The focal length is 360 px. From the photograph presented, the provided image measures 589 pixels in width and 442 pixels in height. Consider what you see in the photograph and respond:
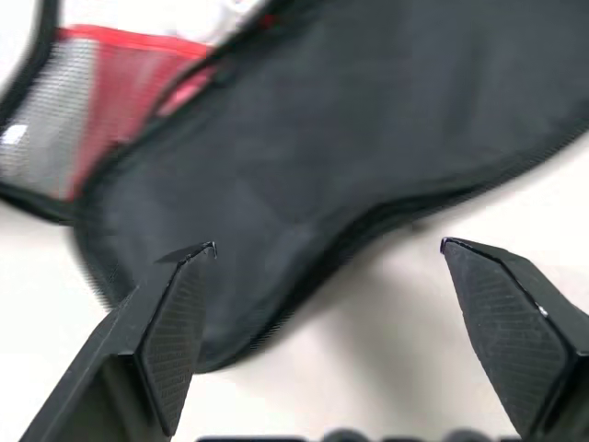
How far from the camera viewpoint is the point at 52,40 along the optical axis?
9.40 inches

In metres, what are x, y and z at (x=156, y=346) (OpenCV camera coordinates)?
(-0.024, 0.023, 0.064)

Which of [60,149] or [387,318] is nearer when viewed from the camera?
[387,318]

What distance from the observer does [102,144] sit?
218mm

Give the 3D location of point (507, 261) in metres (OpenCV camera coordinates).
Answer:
(0.047, 0.009, 0.078)

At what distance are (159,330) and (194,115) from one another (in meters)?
0.17

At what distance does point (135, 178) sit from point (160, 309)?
0.15 m

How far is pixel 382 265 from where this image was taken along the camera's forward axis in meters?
0.14

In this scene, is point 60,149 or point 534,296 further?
point 60,149

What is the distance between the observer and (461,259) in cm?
9.6

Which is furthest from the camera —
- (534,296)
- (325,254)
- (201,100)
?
(201,100)

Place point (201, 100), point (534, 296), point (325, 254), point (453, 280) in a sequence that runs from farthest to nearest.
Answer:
point (201, 100)
point (325, 254)
point (453, 280)
point (534, 296)

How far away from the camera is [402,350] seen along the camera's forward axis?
0.13 m

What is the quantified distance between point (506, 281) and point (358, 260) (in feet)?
0.25

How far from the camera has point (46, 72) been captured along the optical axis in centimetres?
23.5

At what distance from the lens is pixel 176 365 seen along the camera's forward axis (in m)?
0.07

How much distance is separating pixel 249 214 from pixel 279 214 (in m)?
0.01

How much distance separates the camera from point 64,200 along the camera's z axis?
0.695ft

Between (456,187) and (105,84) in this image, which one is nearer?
(456,187)

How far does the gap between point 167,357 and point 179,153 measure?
151mm

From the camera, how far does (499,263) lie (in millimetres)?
78

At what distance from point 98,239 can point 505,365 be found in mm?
189

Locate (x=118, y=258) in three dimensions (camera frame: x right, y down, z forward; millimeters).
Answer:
(-89, 19, 183)
